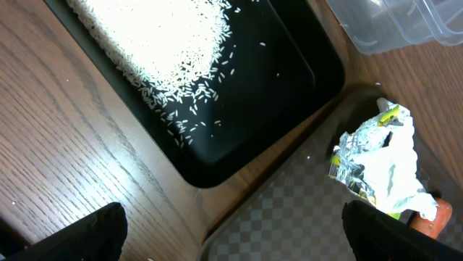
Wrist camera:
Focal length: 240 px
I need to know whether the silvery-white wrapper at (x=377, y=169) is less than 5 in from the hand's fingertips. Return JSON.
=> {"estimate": false}
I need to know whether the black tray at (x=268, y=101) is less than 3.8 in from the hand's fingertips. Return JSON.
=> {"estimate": false}
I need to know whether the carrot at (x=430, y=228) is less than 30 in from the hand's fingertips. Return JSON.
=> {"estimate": true}
